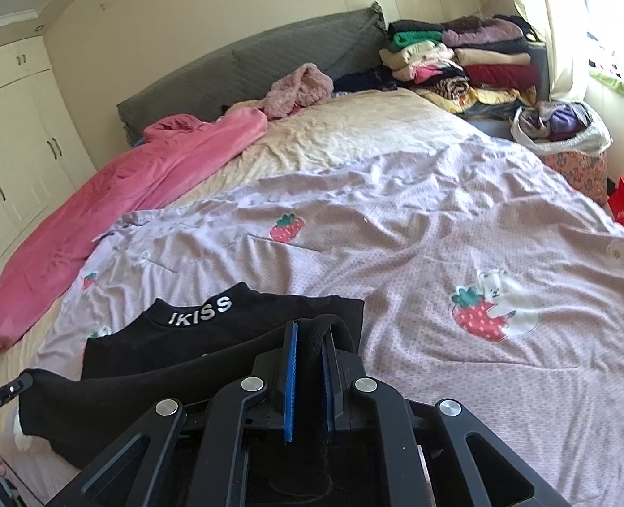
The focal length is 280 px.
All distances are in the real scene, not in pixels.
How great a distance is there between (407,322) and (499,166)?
14.19 inches

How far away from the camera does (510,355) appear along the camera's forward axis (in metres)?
0.179

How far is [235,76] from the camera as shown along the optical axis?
1613 mm

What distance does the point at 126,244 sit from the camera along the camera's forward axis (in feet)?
2.054

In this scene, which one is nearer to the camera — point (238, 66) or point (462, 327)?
point (462, 327)

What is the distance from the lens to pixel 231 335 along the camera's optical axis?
0.284 m

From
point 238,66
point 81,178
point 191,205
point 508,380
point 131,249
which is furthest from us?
point 81,178

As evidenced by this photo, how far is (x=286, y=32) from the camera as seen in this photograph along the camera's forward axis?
1469 millimetres

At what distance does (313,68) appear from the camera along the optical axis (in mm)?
1386

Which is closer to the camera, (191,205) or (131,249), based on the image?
(131,249)

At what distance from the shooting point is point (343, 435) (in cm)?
6.0

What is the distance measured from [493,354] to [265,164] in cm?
73.5

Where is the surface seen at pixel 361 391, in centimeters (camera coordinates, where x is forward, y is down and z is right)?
(7.1, 3.9, 1.4)

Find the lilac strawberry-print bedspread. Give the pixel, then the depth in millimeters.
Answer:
[467, 219], 314 millimeters

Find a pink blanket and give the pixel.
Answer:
(99, 205)

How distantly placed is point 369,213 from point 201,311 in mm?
252

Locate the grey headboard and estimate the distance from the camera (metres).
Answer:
[256,62], 1.563 metres

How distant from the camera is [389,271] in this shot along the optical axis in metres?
0.301

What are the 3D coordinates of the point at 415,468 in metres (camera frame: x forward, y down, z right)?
(0.042, 0.045, 0.022)

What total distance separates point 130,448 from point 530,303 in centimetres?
31.1
